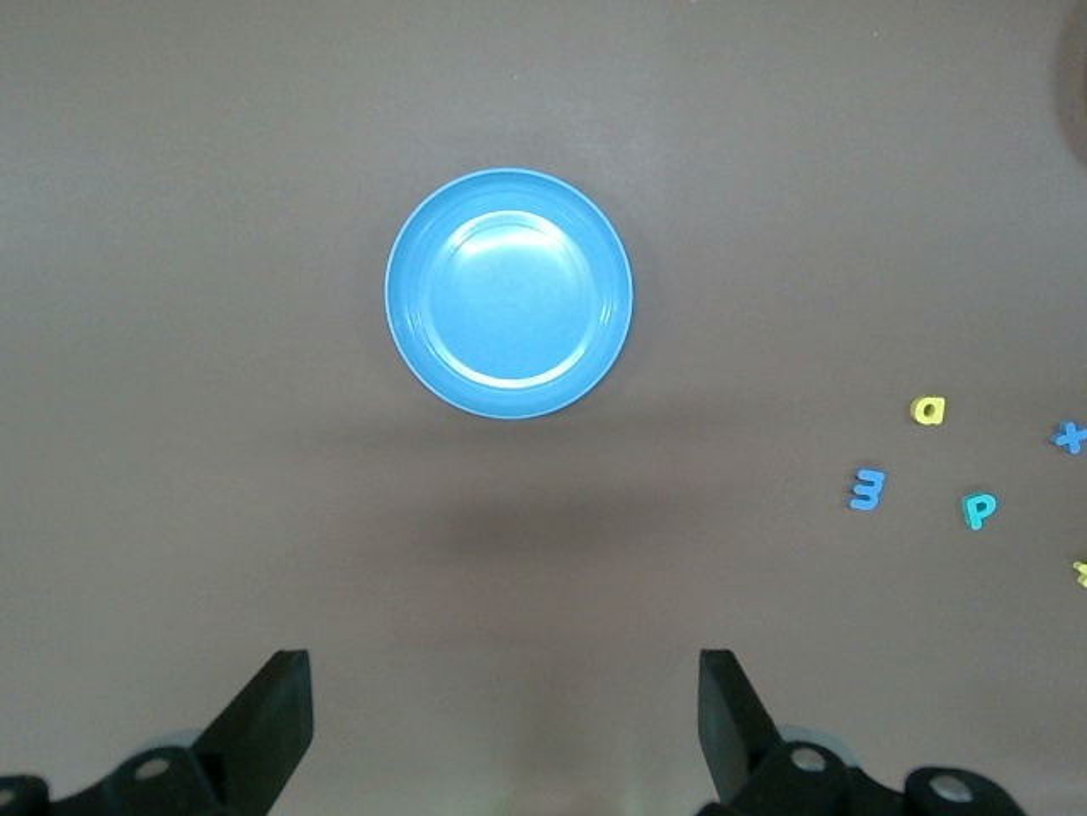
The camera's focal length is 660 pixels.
narrower than 40 cm, the blue plate?
A) No
B) Yes
Answer: B
Compute the depth of the blue plate in camera coordinates.
A) 54.0 cm
B) 32.7 cm
Answer: A
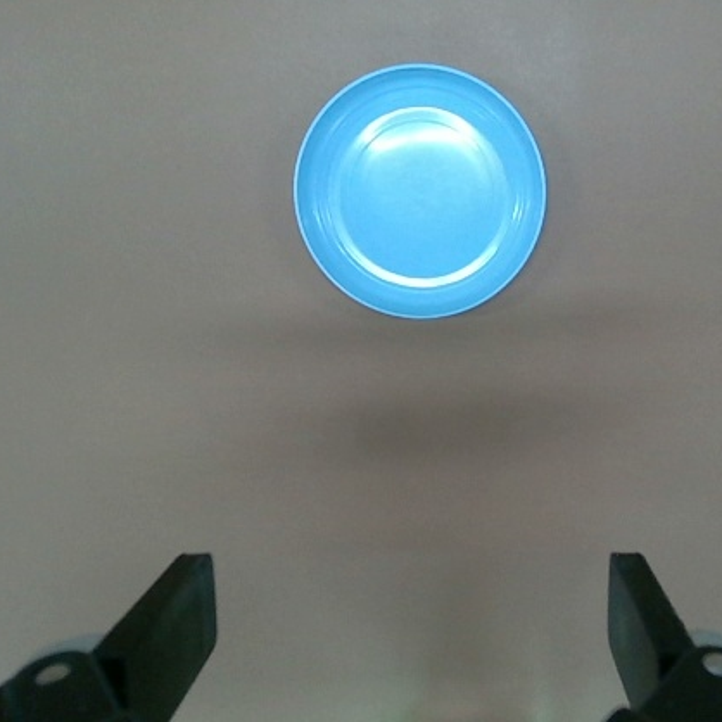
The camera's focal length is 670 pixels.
Compute the depth of the blue plate in camera coordinates.
A) 33.5 cm
B) 54.0 cm
Answer: B
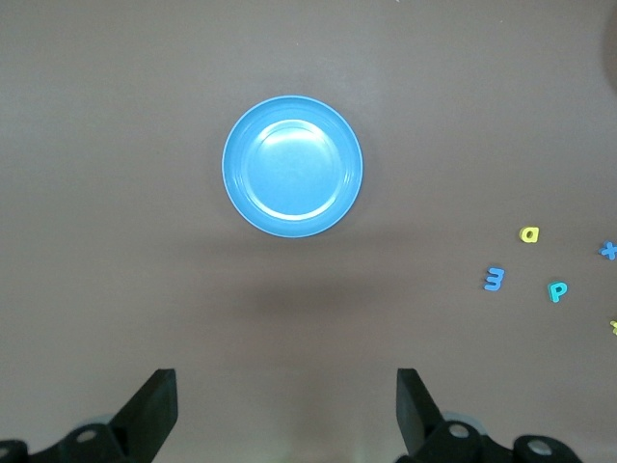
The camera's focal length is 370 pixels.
Compute the depth of the blue plate in camera coordinates.
A) 53.9 cm
B) 112.4 cm
Answer: A
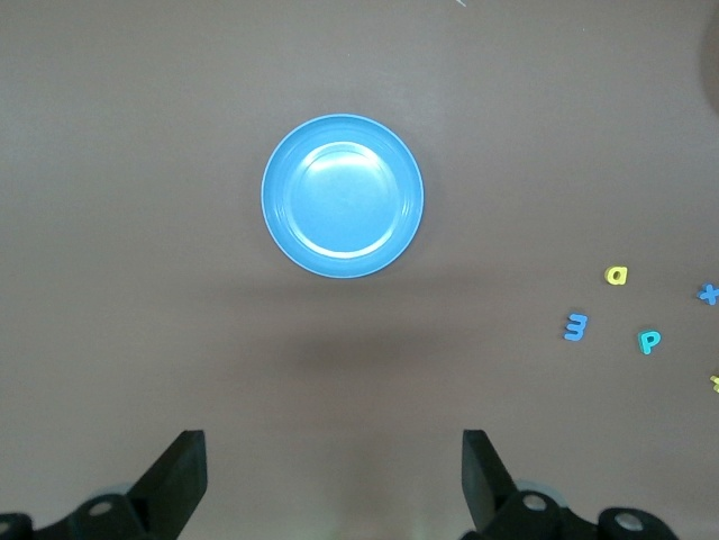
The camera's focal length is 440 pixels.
Compute the depth of the blue plate in camera coordinates.
A) 154.7 cm
B) 260.3 cm
C) 54.7 cm
D) 92.0 cm
Answer: C
